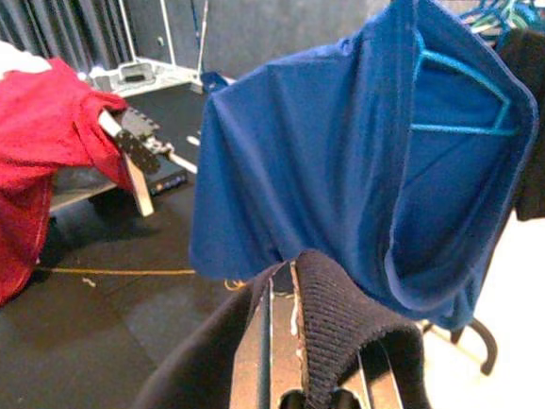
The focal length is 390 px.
From the camera's viewpoint, the farther of pixel (22, 256) and pixel (401, 297) is pixel (22, 256).
Relative to the camera, pixel (78, 115) sits at a depth of 117.9 centimeters.
Of pixel (273, 348) and pixel (15, 74), the one in front from the camera's view is pixel (273, 348).
Pixel (528, 59) has a depth from the camera of 45.5 centimeters.
